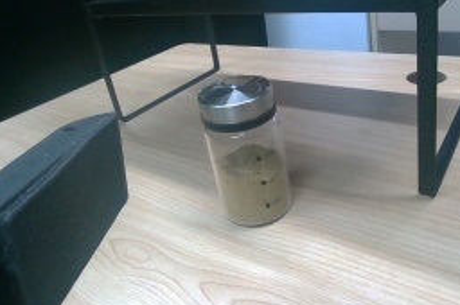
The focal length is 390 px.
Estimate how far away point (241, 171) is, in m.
0.369
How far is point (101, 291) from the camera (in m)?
0.342
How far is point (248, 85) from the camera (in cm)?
36.9
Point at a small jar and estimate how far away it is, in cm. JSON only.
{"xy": [238, 103], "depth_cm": 34.7}
